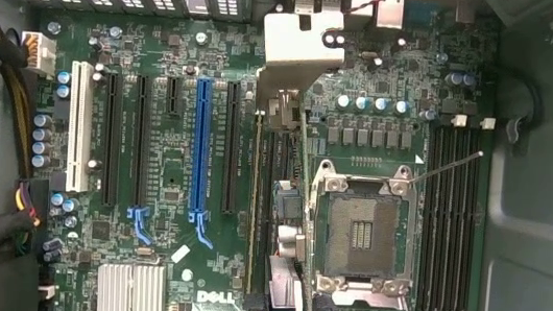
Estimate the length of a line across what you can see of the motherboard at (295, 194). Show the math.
True size ≈ 30.3 cm
Edges: (51, 201), (485, 190)
Apparent size = sqrt((485 - 51)^2 + (201 - 190)^2) = 434 px
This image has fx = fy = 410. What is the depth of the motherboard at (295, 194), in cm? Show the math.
Depth = focal length * true size / apparent size = 410 * 30.3 / 434 = 28.6 cm
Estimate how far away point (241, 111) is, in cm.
28.5
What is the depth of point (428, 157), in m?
0.29
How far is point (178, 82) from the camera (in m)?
0.28
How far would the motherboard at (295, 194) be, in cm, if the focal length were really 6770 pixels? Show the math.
Depth = focal length * true size / apparent size = 6770 * 30.3 / 434 = 472.7 cm
